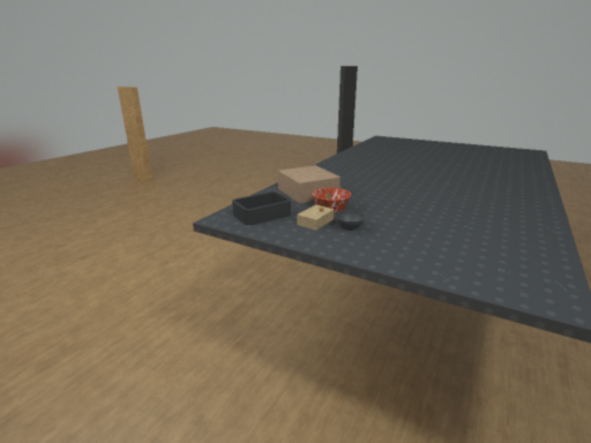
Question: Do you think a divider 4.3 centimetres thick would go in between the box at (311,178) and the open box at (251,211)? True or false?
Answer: True

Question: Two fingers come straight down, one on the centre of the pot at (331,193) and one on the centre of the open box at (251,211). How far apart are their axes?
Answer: 22.4 centimetres

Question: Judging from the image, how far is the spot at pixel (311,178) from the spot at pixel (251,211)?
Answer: 29.8 centimetres

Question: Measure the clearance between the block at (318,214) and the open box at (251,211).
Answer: 5.8 centimetres

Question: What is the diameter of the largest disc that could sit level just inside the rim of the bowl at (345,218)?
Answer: 8.3 centimetres

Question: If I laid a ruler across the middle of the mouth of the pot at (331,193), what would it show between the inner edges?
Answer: 11.3 centimetres

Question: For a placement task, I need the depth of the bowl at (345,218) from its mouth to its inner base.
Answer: 3.1 centimetres

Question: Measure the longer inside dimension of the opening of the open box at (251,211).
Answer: 14.1 centimetres

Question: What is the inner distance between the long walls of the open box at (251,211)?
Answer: 9.4 centimetres

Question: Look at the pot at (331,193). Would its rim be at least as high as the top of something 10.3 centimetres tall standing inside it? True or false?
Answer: False

